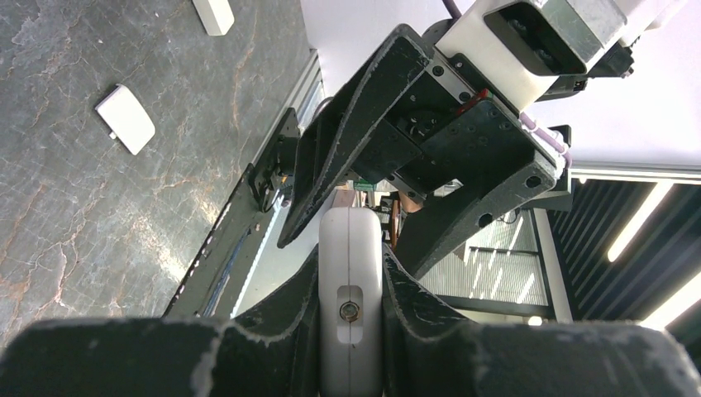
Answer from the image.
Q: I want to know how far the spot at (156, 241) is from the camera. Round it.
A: 34 centimeters
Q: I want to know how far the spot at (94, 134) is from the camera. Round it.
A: 27 centimeters
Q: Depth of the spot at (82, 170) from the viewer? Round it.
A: 26 centimeters
